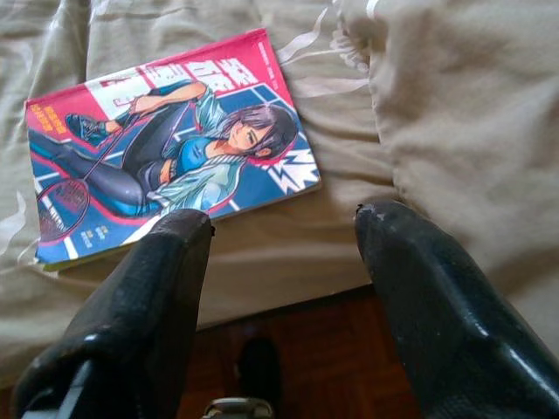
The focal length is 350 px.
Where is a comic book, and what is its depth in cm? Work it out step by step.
Pixel: (170, 140)
Edge pixels: (35, 187), (293, 106)
Size in the image = √((293 - 35)² + (187 - 106)²) = 270 px
True size ≈ 20.2 cm
Depth = focal length × true size / size in the image = 350 × 20.2 / 270 = 26.2 cm
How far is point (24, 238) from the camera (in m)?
0.255
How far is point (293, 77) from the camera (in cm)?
27.1
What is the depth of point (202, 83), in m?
0.269
